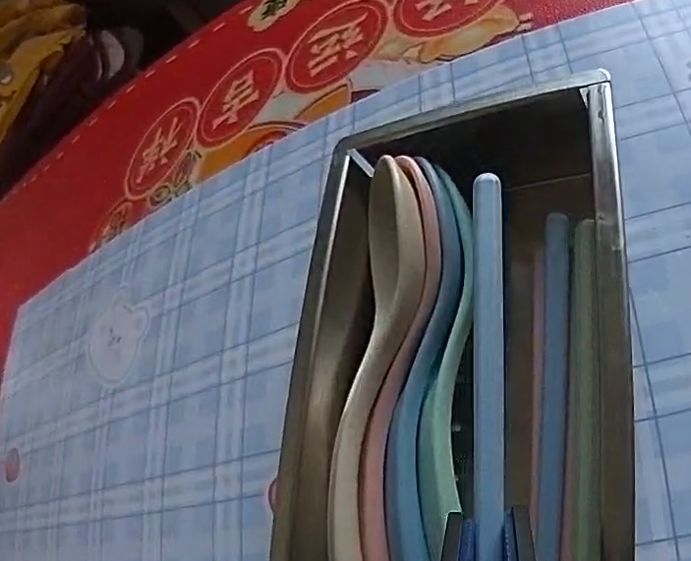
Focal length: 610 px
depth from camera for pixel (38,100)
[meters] 0.702 m
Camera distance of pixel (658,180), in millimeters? 179 mm
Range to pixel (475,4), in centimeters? 28.3 cm
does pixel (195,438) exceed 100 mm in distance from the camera yes
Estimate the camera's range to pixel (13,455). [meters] 0.366 m
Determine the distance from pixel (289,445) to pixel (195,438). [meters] 0.103 m
